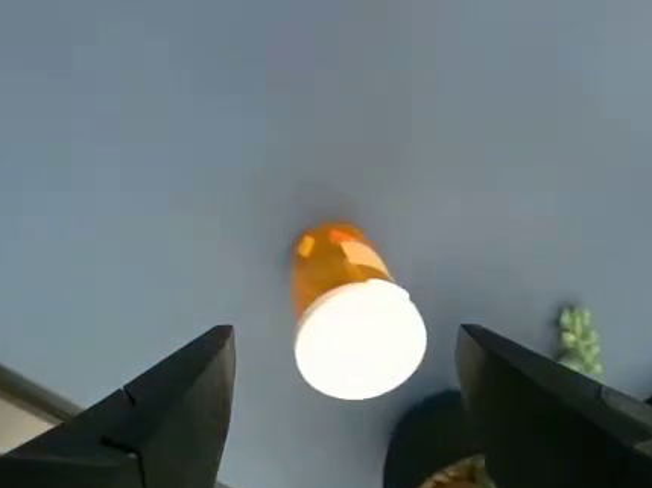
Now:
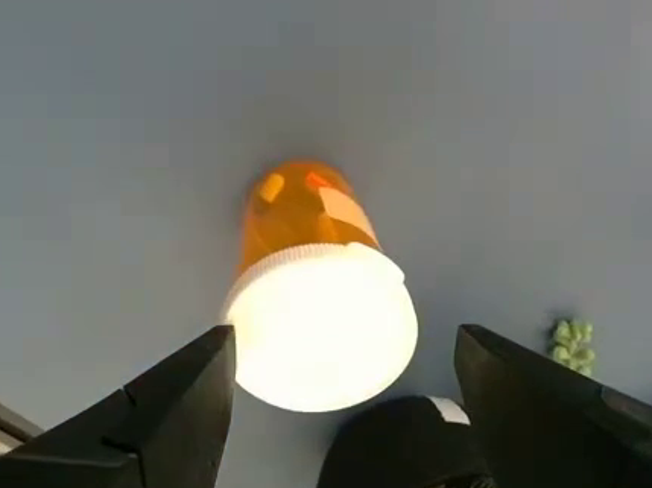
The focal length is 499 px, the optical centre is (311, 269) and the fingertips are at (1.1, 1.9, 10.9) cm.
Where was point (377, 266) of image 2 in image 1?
[390, 294]
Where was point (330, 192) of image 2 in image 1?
[349, 244]
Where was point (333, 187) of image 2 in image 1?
[351, 239]
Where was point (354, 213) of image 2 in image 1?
[369, 256]
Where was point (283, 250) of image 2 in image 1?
[324, 293]
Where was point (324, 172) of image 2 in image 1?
[343, 227]
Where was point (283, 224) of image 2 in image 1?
[320, 272]
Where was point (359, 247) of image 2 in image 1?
[376, 281]
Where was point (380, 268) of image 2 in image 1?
[393, 295]
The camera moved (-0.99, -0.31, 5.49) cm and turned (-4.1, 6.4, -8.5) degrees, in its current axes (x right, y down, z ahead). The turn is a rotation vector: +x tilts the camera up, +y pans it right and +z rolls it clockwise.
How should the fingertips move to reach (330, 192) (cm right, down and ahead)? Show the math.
Match in image 1: (349, 244)
Lens distortion: small
With the camera's turn undone = (349, 244) rotated by (4.1, -6.4, 8.5) degrees = (299, 210)
Parallax in x = 299 - 330 = -31 px
Pixels from centre = 299 - 311 = -12 px
Depth = (focal length * move right - pixels from centre * move ahead) / parallax = (499 * (-0.99) - (-12) * 5.49) / (-31) = (-494.01 - (-65.88)) / (-31) = -428.13 / (-31) = 13.8 cm
Right of the camera = (x - centre x) * depth / focal length = (330 - 311) * 13.8 / 499 = 0.5 cm
Down from the camera = (y - centre y) * depth / focal length = (192 - 269) * 13.8 / 499 = -2.1 cm
Offset = (right, down, depth) - fingertips = (0.5, -2.1, 13.8) - (1.1, 1.9, 10.9) = (-0.6, -4.0, 2.9) cm
Between the fingers? no
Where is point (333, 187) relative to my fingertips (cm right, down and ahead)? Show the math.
Match in image 1: (351, 239)
Lens distortion: small
With the camera's turn undone = (351, 239) rotated by (4.1, -6.4, 8.5) degrees = (302, 205)
Parallax in x = 302 - 333 = -31 px
Pixels from centre = 302 - 311 = -9 px
Depth = (focal length * move right - pixels from centre * move ahead) / parallax = (499 * (-0.99) - (-9) * 5.49) / (-31) = (-494.01 - (-49.41)) / (-31) = -444.6 / (-31) = 14.3 cm
Right of the camera = (x - centre x) * depth / focal length = (333 - 311) * 14.3 / 499 = 0.6 cm
Down from the camera = (y - centre y) * depth / focal length = (187 - 269) * 14.3 / 499 = -2.3 cm
Offset = (right, down, depth) - fingertips = (0.6, -2.3, 14.3) - (1.1, 1.9, 10.9) = (-0.5, -4.2, 3.4) cm
Between the fingers? no
